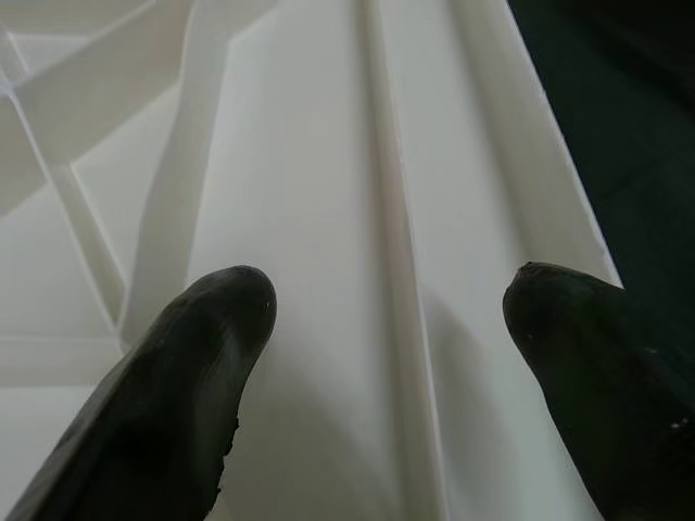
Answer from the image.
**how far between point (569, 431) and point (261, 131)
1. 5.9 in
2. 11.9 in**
1

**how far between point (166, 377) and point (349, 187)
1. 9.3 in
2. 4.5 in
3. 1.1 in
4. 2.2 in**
2

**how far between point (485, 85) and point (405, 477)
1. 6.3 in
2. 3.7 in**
1

